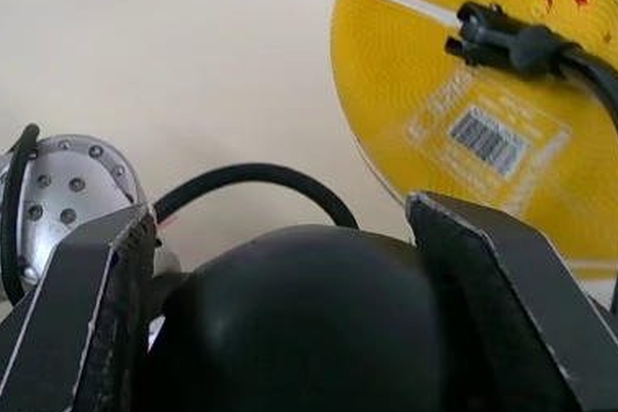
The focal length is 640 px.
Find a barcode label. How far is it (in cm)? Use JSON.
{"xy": [478, 129], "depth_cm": 19.9}
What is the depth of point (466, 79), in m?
0.201
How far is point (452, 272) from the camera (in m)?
0.083
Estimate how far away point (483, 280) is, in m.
0.074
